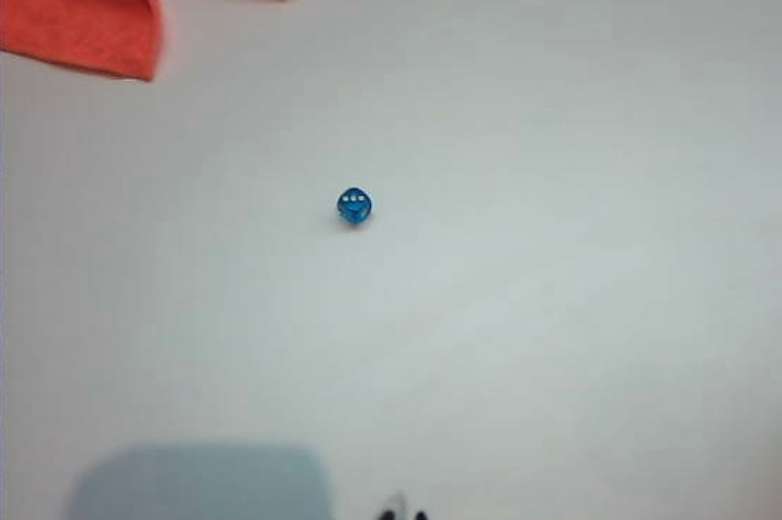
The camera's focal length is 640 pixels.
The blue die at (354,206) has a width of 16 mm.
